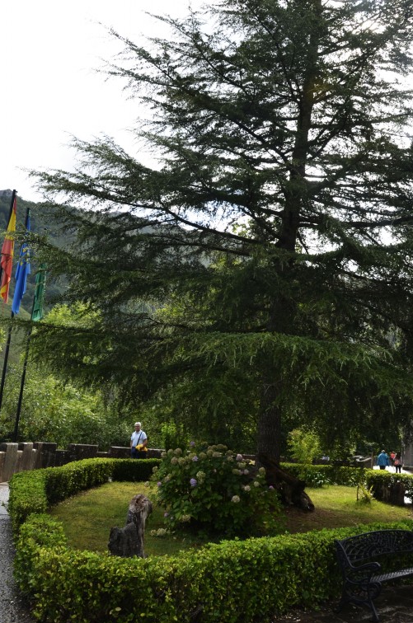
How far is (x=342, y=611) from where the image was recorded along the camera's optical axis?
811cm

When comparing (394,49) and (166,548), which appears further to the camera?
(394,49)

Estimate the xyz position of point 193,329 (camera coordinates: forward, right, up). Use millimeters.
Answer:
(12335, -244, -328)

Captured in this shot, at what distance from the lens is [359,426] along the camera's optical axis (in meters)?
11.3

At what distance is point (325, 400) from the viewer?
10.6 metres

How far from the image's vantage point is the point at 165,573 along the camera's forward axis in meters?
6.43

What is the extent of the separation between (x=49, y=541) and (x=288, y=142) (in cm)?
835

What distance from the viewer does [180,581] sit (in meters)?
6.50

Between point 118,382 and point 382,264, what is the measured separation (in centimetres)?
506

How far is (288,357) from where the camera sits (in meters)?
9.38

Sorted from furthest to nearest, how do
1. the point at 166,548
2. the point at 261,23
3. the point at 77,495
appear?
the point at 77,495
the point at 261,23
the point at 166,548

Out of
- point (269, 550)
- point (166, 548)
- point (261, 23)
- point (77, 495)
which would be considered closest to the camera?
point (269, 550)

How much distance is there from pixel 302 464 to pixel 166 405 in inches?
443

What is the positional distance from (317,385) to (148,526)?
389cm

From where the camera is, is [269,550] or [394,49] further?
[394,49]

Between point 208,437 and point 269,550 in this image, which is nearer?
point 269,550

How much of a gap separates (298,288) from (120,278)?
10.1ft

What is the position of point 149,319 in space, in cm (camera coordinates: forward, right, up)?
(1276, -110, -15)

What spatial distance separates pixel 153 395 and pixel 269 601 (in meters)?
5.33

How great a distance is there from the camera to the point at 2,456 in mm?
18947

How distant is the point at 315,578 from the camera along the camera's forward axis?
820 cm

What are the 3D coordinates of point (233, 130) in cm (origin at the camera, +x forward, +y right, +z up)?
(1286, 54, 357)

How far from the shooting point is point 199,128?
12929 mm
